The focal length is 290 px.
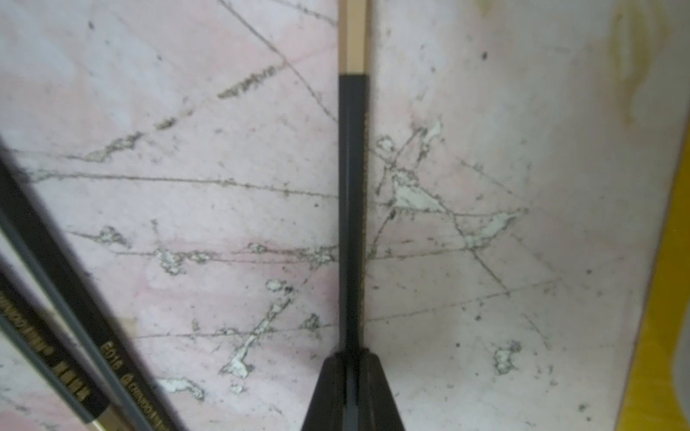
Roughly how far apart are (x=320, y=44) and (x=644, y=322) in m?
0.127

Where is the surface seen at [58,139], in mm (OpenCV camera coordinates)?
(-73, -18, 75)

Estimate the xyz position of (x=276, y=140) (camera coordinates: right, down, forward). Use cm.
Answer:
(-1.8, -1.8, 7.5)

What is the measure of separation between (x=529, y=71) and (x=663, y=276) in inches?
2.82

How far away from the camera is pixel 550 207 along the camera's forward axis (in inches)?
3.24

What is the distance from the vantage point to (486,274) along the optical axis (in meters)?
0.089

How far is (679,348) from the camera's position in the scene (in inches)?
3.08

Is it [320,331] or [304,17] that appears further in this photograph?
[320,331]

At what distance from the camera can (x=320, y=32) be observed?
0.067 m

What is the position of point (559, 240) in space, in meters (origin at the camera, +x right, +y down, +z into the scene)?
(0.063, 0.007, 0.086)

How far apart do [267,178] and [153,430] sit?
0.293ft

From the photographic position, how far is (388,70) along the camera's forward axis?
70 millimetres

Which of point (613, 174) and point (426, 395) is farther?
point (426, 395)

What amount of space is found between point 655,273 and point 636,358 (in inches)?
1.18

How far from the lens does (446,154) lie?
77mm

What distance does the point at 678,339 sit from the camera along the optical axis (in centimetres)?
7.8

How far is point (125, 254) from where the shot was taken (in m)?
0.085

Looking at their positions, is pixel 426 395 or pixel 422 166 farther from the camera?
pixel 426 395

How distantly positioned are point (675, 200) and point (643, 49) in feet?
0.133

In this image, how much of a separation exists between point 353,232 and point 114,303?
76 mm

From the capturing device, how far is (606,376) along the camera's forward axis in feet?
0.337
